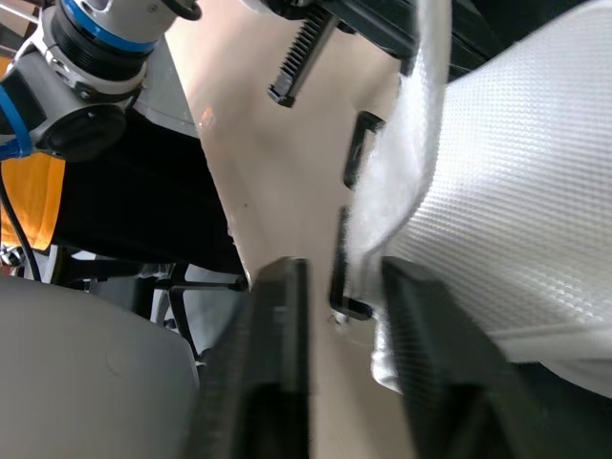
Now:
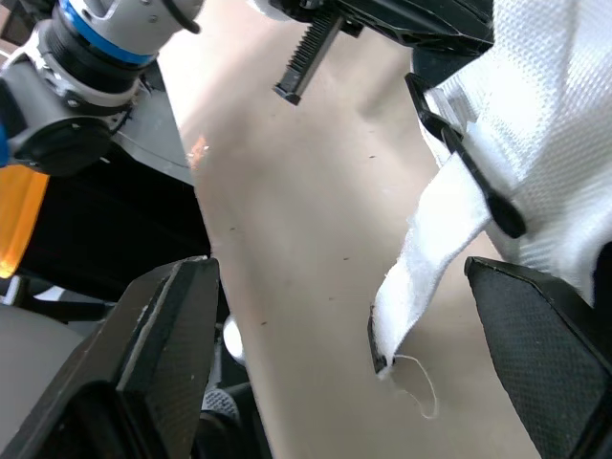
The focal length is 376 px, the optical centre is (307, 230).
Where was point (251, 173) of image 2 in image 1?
[260, 149]
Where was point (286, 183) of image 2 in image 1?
[293, 159]
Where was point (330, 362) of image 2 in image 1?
[340, 334]
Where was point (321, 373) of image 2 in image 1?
[333, 343]
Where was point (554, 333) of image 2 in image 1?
on the gripper
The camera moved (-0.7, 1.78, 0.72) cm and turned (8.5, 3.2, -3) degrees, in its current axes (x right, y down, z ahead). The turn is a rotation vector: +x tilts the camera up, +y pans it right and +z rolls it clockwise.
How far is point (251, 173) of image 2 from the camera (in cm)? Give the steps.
In image 1: (260, 149)
Lens distortion: small
Without the rotation = (260, 149) rotated by (-8.5, -3.2, 3) degrees = (243, 203)
Shift in y = 203 - 173 = 30 px
Pixels from centre = 203 - 230 = -27 px
Depth = (focal length · move down - pixels from centre · move ahead) / shift = (376 · 1.78 - (-27) · 0.72) / 30 = (669.28 - (-19.44)) / 30 = 688.72 / 30 = 23.0 cm
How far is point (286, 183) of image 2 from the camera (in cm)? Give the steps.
In image 1: (293, 159)
Lens distortion: small
Without the rotation = (293, 159) rotated by (-8.5, -3.2, 3) degrees = (275, 214)
Shift in y = 214 - 183 = 31 px
Pixels from centre = 214 - 230 = -16 px
Depth = (focal length · move down - pixels from centre · move ahead) / shift = (376 · 1.78 - (-16) · 0.72) / 31 = (669.28 - (-11.52)) / 31 = 680.8 / 31 = 22.0 cm
